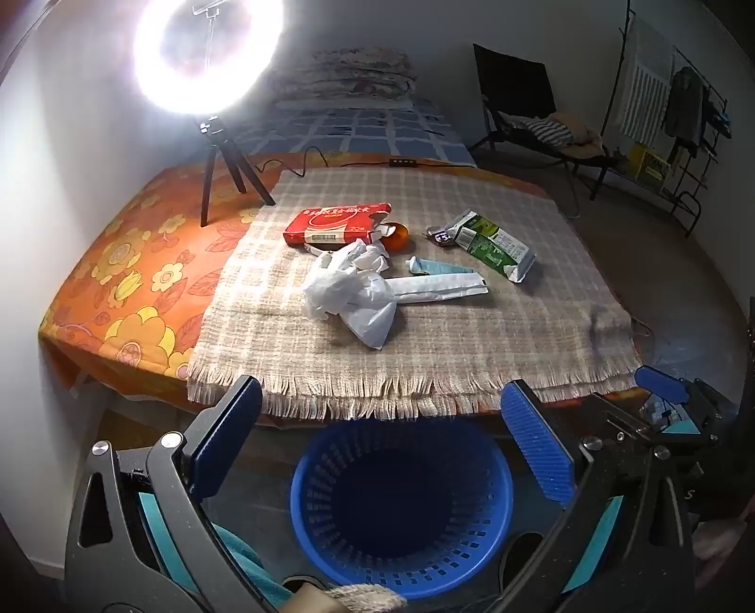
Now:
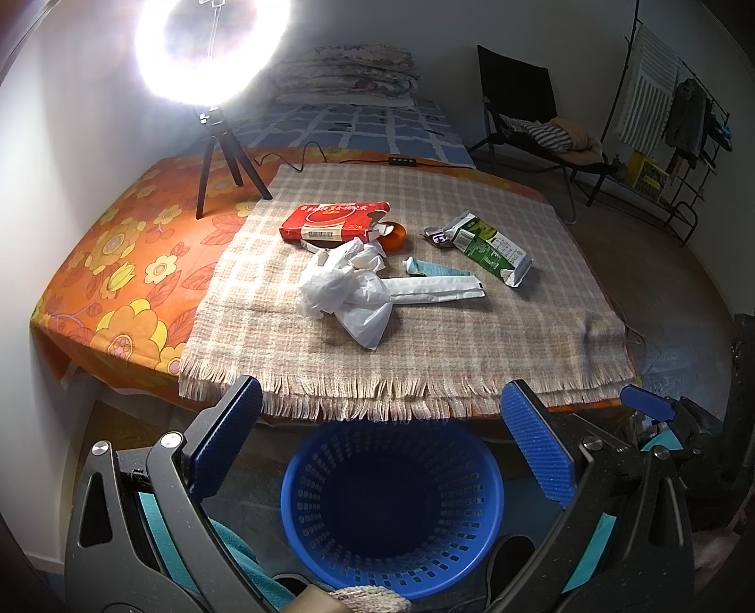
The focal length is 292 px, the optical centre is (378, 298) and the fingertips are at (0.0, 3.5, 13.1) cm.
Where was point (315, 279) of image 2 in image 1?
[319, 281]
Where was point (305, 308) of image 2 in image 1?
[310, 310]
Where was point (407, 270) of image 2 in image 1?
[411, 269]
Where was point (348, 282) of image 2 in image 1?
[352, 283]
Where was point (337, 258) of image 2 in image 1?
[340, 260]
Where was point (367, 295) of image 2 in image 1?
[371, 295]
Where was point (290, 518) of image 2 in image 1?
[300, 519]
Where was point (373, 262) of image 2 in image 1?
[376, 263]
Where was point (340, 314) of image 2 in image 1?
[345, 315]
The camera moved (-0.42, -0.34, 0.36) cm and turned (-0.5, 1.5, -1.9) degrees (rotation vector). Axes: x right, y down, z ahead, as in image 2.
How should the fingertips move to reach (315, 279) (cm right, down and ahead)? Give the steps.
Match in image 1: (319, 281)
Lens distortion: small
With the camera's turn undone = (319, 281) rotated by (0.5, -1.5, 1.9) degrees = (312, 276)
Disparity in x = 312 - 315 = -3 px, too small to triangulate
Depth by eye: about 30.6 cm
Right of the camera = (x - centre x) * depth / focal length = (315 - 378) * 30.6 / 292 = -6.6 cm
Down from the camera = (y - centre y) * depth / focal length = (279 - 298) * 30.6 / 292 = -2.0 cm
Offset = (right, down, depth) - fingertips = (-6.6, -2.0, 30.6) - (0.0, 3.5, 13.1) = (-6.6, -5.5, 17.5) cm
Between the fingers? no
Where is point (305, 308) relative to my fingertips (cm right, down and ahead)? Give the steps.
Match in image 1: (310, 310)
Lens distortion: small
With the camera's turn undone = (310, 310) rotated by (0.5, -1.5, 1.9) degrees = (302, 305)
Disparity in x = 302 - 305 = -3 px, too small to triangulate
Depth by eye: about 31.0 cm
Right of the camera: about -7.9 cm
Down from the camera: about 1.1 cm
Offset = (right, down, depth) - fingertips = (-7.9, 1.1, 31.0) - (0.0, 3.5, 13.1) = (-7.9, -2.4, 17.9) cm
Between the fingers? no
